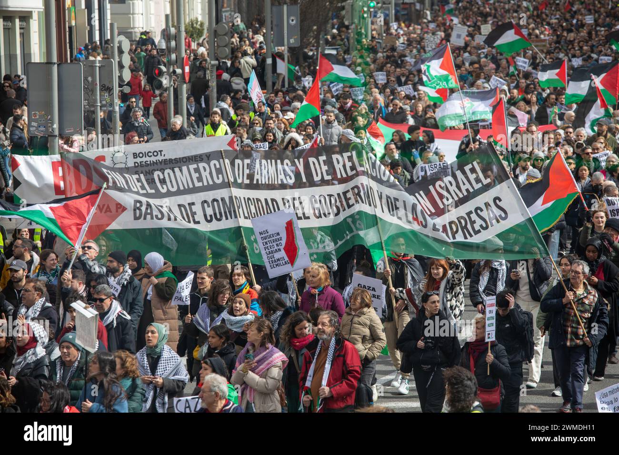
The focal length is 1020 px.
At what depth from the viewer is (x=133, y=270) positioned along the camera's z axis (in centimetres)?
1012

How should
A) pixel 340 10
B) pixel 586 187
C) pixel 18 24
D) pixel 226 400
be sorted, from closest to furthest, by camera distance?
1. pixel 226 400
2. pixel 586 187
3. pixel 18 24
4. pixel 340 10

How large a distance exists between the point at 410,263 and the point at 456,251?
1.26 metres

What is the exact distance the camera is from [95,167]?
31.1 ft

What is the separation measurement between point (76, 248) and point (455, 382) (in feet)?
12.0

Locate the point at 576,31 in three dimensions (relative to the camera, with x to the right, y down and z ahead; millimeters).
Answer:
(11520, -8458, 44188)

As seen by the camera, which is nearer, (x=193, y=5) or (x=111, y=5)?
(x=111, y=5)

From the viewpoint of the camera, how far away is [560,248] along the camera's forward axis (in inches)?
559

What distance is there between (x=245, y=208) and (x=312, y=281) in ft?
3.27

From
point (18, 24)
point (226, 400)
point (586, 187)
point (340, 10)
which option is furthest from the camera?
point (340, 10)

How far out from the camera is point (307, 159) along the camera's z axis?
9594mm

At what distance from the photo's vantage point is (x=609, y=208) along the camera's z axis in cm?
1189

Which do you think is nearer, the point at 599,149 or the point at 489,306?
the point at 489,306

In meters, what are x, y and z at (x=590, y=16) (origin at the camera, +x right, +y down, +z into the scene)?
(13.42, -10.06, 48.88)

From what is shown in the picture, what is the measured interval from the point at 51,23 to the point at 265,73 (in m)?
19.2

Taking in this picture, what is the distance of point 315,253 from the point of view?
960 centimetres

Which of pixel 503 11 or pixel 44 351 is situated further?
pixel 503 11

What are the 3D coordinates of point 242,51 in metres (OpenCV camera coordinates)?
(-2.01, -5.29, 30.75)

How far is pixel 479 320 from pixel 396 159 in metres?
8.42

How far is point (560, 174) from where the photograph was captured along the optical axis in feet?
34.9

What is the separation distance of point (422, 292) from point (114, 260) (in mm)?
2875

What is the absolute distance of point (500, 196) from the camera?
8.88 metres

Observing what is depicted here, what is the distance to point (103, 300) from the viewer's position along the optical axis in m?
8.63
